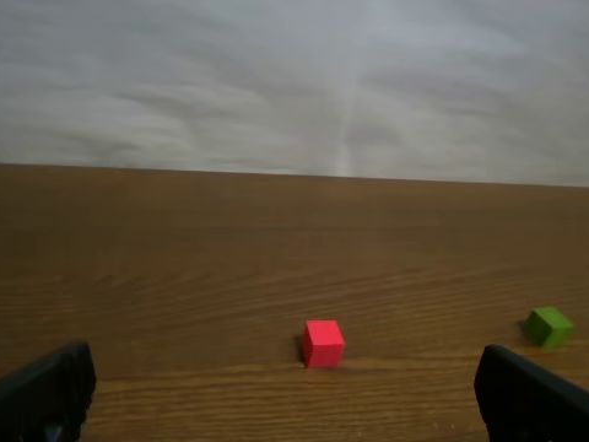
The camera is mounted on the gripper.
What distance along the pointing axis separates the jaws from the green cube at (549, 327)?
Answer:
The green cube at (549, 327): 23.1cm.
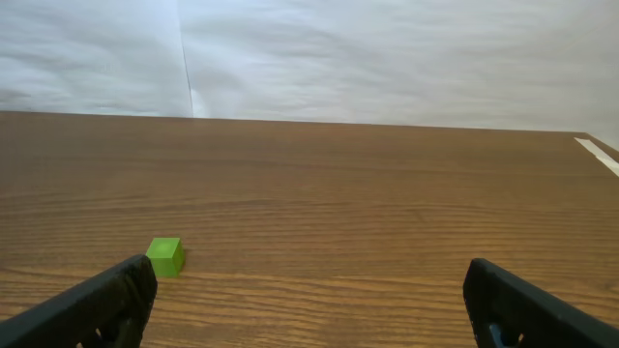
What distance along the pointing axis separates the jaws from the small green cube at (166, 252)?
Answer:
The small green cube at (166, 252): 15.5cm.
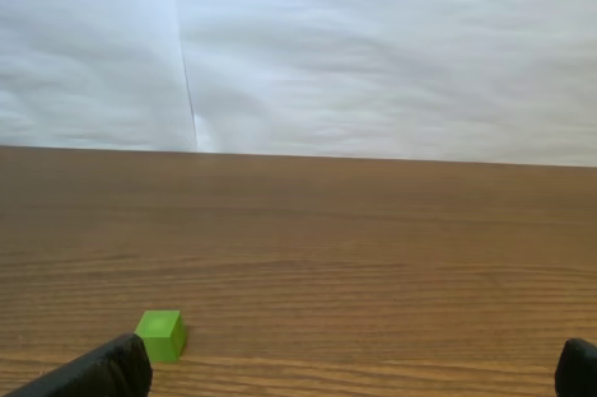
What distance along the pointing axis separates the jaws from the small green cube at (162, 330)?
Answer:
The small green cube at (162, 330): 15.4cm.
